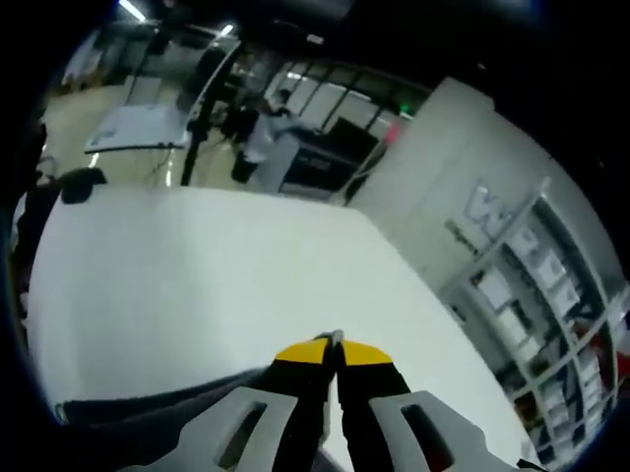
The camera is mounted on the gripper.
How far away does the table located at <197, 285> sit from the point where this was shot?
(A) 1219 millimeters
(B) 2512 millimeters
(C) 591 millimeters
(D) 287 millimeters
D
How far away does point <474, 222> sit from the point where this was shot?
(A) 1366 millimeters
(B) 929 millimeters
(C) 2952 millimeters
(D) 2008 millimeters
D
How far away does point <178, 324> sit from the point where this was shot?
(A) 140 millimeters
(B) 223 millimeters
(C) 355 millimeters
B
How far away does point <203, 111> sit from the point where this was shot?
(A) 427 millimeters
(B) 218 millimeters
A
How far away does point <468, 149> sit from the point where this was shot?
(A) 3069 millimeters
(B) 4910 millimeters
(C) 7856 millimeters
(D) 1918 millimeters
D
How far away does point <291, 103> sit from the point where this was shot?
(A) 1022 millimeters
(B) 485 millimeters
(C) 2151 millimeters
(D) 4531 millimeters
D
